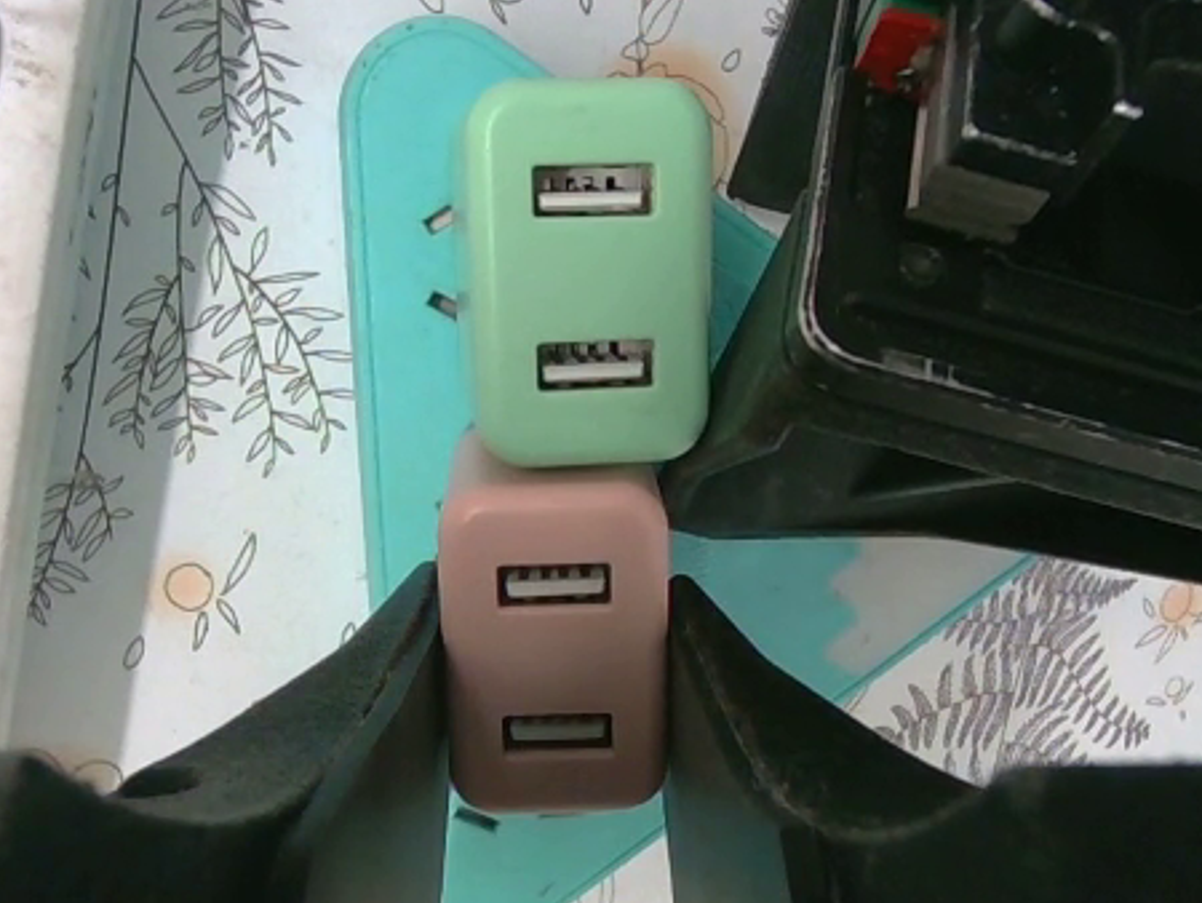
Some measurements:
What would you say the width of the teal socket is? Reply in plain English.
The estimated width of the teal socket is 1.0 inches.
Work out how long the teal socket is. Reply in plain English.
In the real world, the longest dimension of the teal socket is about 1.6 inches.
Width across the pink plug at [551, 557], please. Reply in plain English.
The pink plug at [551, 557] is approximately 1.0 inches in width.
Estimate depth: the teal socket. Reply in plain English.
The camera is separated from the teal socket by 4.3 inches.
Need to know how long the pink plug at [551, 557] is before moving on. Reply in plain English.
At its longest, the pink plug at [551, 557] measures roughly 1.6 inches.
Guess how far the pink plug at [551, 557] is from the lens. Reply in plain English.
Looking through the camera, the pink plug at [551, 557] is about 4.7 inches away.
